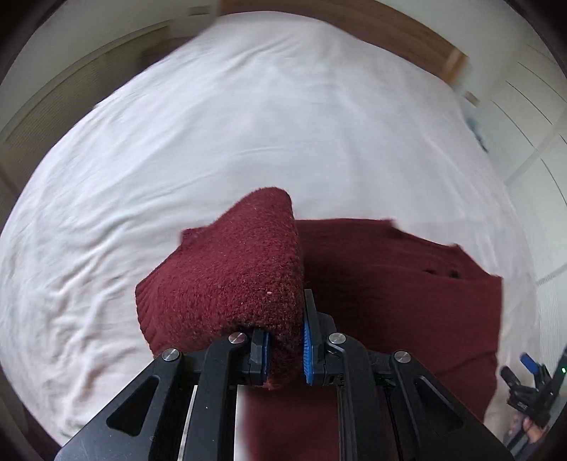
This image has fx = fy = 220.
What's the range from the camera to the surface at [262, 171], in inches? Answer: About 11 inches
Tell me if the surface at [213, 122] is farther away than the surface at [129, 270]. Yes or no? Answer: Yes
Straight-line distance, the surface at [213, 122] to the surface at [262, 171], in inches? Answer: About 6 inches
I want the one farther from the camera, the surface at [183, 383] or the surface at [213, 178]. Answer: The surface at [213, 178]
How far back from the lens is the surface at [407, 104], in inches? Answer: About 23 inches
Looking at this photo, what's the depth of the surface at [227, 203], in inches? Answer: About 10 inches
